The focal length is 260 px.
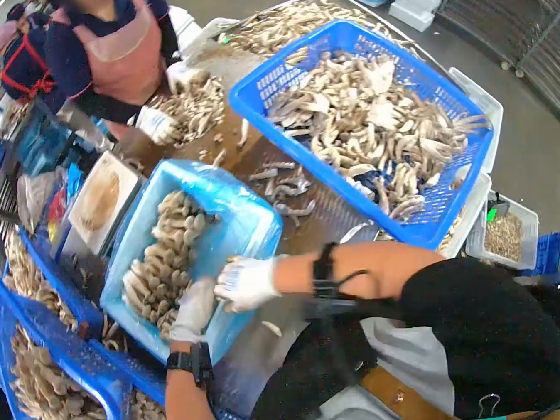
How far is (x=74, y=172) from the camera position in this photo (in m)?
1.29

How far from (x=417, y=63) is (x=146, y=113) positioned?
81.2 cm

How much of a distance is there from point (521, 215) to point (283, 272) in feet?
6.46

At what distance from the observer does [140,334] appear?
1.506 ft

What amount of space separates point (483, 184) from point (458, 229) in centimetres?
25.5

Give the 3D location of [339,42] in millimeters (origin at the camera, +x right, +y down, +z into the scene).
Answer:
(189, -571, 713)

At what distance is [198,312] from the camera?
0.45m

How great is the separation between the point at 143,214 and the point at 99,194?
20.2cm

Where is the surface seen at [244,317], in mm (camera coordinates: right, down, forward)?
(-78, 222, 497)

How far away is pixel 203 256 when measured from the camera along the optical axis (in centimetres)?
60.7

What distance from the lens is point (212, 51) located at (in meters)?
0.88

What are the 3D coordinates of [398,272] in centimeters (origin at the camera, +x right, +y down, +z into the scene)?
(14.8, 7.9, 29.0)

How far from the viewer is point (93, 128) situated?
4.755ft

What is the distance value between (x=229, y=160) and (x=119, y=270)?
42.2 centimetres

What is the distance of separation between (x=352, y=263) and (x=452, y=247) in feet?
2.85

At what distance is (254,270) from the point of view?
0.38m

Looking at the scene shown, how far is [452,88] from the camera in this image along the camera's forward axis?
0.55 m

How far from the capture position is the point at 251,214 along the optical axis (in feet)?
1.65
